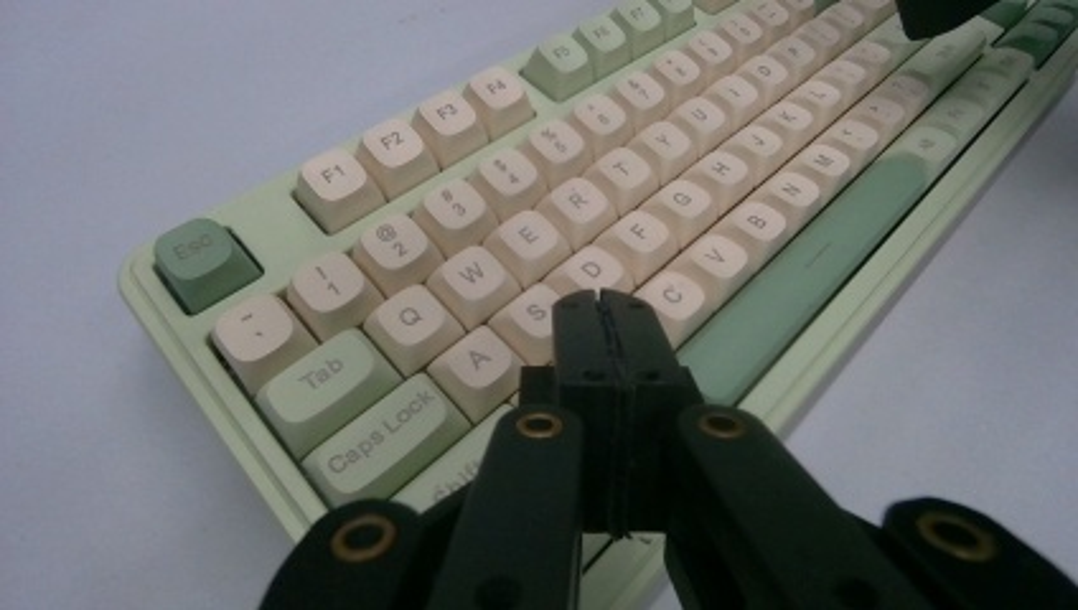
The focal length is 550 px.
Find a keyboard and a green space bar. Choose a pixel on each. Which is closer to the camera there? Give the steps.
Keyboard: pixel (723, 158), depth ~ 16.8 cm
Green space bar: pixel (730, 349), depth ~ 13.4 cm
Comparison: 13.4 < 16.8
Closer to the camera: green space bar
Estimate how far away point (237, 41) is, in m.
0.241
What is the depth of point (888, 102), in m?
0.188
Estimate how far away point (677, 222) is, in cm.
15.3
